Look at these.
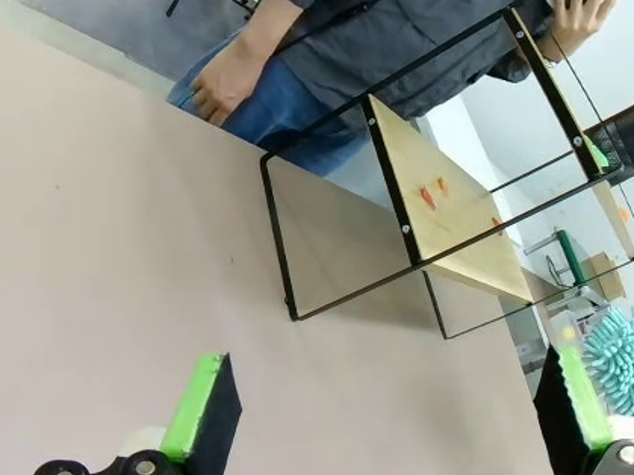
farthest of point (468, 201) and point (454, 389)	Point (454, 389).
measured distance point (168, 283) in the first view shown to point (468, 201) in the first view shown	0.426 metres.
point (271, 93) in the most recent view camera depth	0.735 metres.
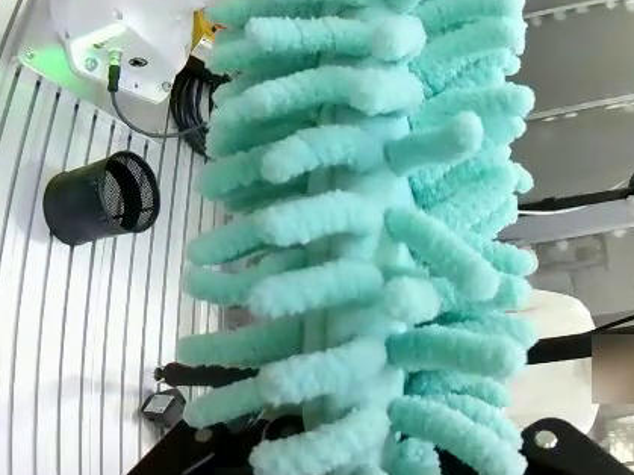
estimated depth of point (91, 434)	0.526 metres.
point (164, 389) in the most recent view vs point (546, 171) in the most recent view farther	Point (546, 171) in the most recent view.
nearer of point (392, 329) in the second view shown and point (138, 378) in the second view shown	Point (392, 329) in the second view shown.
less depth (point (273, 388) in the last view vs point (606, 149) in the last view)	Point (273, 388) in the last view.
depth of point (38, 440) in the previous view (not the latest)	0.300 metres.
